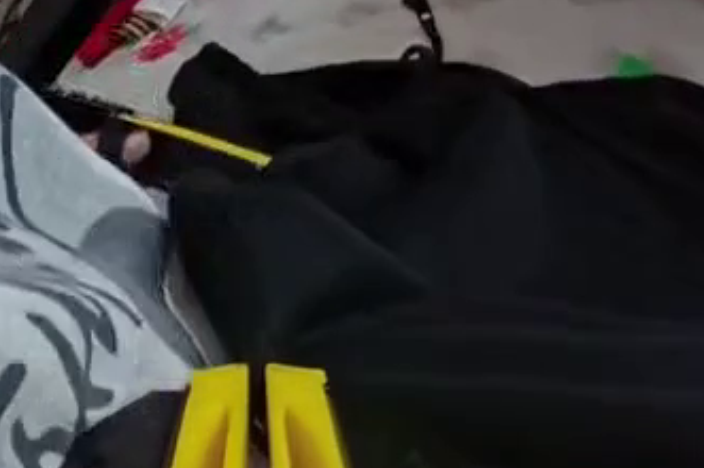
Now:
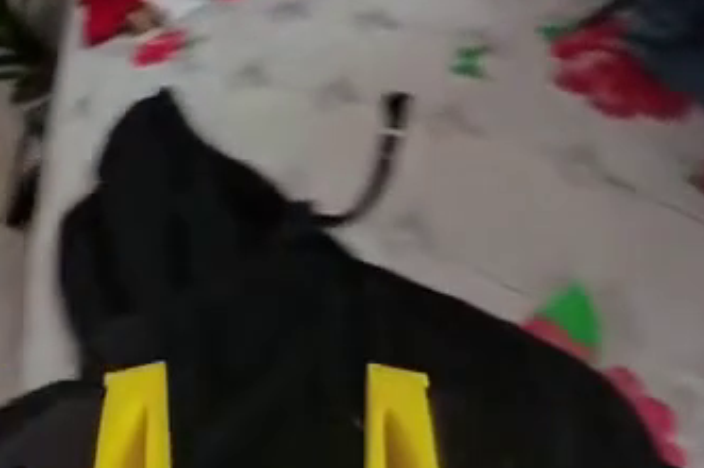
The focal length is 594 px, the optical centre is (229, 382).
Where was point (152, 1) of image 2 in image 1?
[139, 10]
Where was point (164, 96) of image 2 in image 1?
[213, 53]
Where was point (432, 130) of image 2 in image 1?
[455, 7]
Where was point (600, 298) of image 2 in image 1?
[649, 57]
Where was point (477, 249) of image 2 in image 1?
[541, 62]
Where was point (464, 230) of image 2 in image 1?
[523, 55]
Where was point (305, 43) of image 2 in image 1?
out of view
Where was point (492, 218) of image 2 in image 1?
[539, 41]
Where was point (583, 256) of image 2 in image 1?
[620, 40]
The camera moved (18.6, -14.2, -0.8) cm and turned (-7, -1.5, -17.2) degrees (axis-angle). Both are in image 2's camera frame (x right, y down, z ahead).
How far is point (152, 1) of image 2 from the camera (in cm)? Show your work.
Same point in image 1: (139, 10)
Lens distortion: too large to triangulate
Estimated depth ≈ 74.0 cm
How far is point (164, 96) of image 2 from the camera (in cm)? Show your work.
Same point in image 1: (213, 53)
Lens distortion: too large to triangulate
Estimated depth ≈ 57.6 cm
